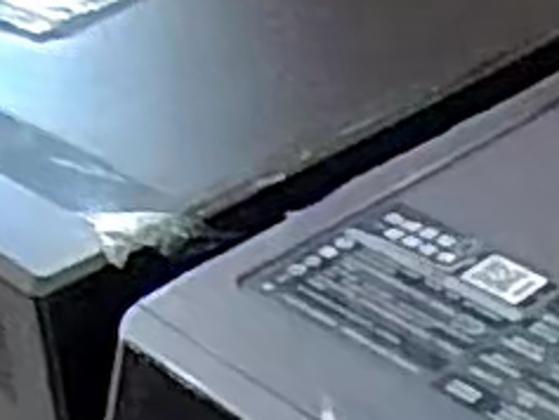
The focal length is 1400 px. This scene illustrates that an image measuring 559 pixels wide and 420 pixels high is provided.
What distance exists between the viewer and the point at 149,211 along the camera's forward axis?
65.2cm

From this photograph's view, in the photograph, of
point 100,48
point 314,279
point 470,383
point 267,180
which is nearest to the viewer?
point 470,383

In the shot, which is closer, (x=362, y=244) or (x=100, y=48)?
(x=362, y=244)

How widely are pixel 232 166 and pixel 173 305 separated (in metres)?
0.122

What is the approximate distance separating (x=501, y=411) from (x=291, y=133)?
0.240 metres

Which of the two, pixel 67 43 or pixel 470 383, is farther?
pixel 67 43

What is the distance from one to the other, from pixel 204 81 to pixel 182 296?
203 millimetres

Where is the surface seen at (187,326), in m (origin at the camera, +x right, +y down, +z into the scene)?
(-0.038, 0.049, 0.583)

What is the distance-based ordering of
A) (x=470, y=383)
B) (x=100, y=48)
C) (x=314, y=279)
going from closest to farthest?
(x=470, y=383), (x=314, y=279), (x=100, y=48)

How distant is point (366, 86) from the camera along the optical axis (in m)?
0.776

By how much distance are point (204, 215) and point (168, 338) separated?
9.7 centimetres

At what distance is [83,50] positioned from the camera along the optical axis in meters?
0.812

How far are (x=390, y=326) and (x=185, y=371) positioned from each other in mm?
89

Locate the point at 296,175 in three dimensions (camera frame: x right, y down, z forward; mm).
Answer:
(8, -17, 694)

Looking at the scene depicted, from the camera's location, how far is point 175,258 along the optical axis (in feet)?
2.080

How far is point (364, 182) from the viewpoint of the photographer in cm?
67.8

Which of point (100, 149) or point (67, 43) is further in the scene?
point (67, 43)

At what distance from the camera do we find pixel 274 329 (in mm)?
585

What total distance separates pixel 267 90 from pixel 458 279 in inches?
7.87

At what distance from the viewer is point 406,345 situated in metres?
0.571

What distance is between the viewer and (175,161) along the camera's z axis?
2.295ft

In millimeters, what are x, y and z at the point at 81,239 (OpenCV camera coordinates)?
(-88, 14, 636)

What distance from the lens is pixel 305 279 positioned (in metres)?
0.616
